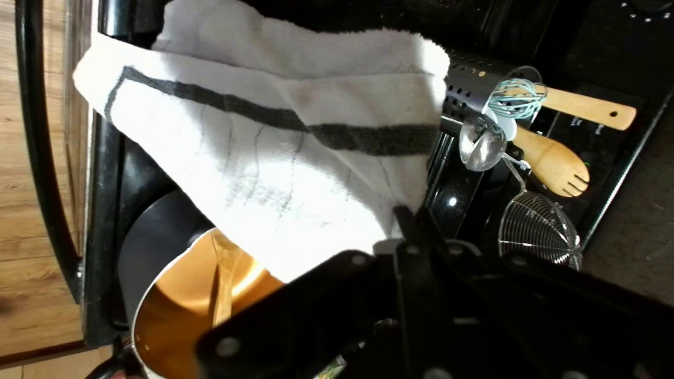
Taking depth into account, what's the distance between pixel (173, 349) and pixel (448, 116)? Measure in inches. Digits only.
18.0
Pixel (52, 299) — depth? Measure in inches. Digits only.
56.3
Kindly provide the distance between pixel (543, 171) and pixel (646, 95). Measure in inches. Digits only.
7.1
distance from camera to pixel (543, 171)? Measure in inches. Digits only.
19.4
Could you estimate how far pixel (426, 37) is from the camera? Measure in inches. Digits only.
24.1
